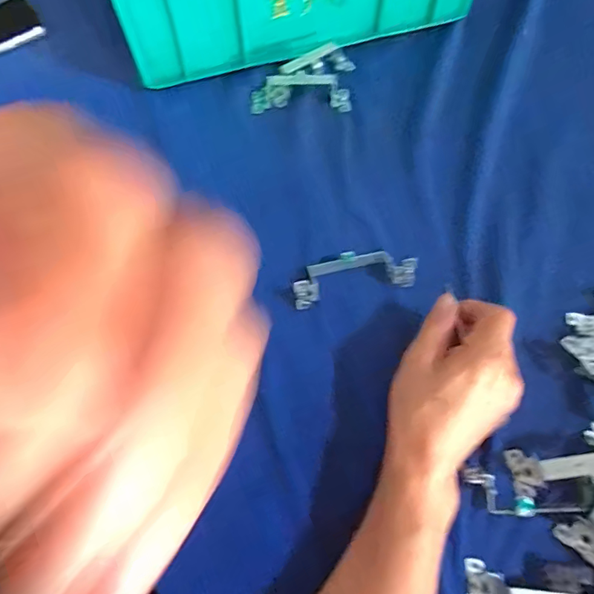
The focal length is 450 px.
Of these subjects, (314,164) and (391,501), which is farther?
(314,164)

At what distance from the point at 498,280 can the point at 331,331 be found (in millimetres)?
158

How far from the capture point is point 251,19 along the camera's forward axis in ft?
1.540

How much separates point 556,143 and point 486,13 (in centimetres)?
21.2

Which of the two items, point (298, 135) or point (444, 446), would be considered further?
point (298, 135)

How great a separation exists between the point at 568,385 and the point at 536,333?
0.048 meters

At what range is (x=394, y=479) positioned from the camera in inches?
11.55

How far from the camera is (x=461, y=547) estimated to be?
12.56 inches

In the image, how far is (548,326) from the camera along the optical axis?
0.389 m

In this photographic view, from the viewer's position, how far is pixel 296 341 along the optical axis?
1.355ft

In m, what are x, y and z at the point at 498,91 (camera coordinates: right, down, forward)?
(0.225, -0.231, 0.504)

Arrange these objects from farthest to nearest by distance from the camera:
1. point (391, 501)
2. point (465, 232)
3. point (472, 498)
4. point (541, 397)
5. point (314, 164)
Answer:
point (314, 164) > point (465, 232) > point (541, 397) > point (472, 498) > point (391, 501)

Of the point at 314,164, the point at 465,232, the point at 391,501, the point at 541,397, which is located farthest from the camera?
the point at 314,164

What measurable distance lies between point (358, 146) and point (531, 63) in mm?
236

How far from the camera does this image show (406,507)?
0.282 meters

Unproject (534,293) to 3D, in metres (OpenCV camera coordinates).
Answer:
(0.212, -0.003, 0.402)

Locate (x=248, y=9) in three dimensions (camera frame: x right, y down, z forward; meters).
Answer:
(-0.050, -0.292, 0.458)

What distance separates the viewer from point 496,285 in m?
0.405

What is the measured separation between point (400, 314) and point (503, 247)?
0.397 feet

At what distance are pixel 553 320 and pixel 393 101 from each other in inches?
11.21

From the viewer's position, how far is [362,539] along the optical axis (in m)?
0.292

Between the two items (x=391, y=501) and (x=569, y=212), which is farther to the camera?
(x=569, y=212)

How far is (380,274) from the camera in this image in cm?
40.7
